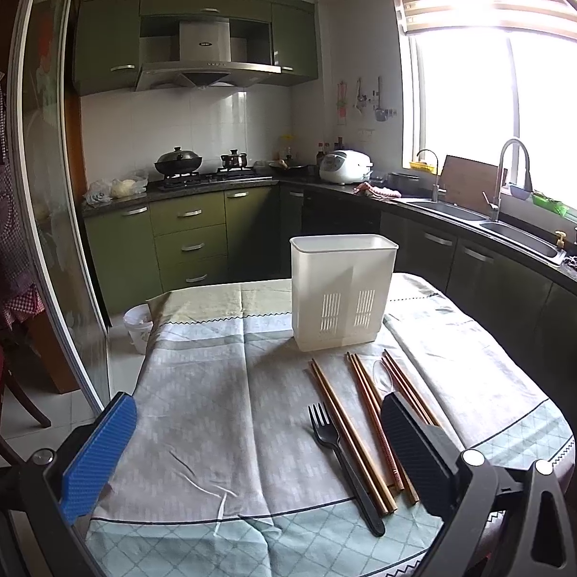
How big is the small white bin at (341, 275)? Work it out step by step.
Physical size: about 16.5 cm
Edge pixels: (344, 235), (346, 344)
Size in pixels = sqrt((346 - 344)^2 + (344 - 235)^2) = 109 px
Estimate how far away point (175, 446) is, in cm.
29.8
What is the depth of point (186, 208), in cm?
168.2
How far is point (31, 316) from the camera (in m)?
1.018
